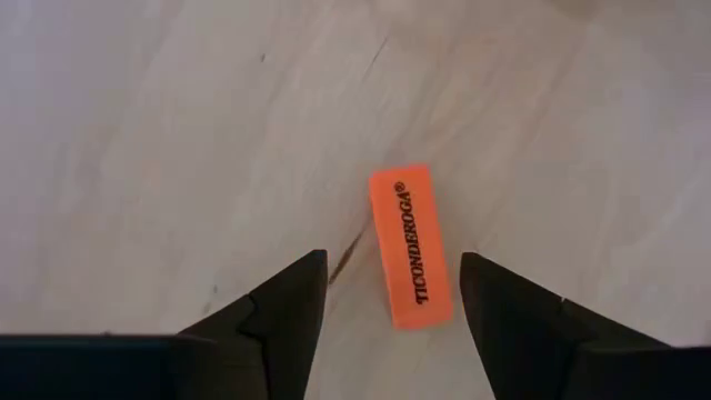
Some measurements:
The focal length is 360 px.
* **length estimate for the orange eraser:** 0.06 meters.
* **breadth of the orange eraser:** 0.02 meters.
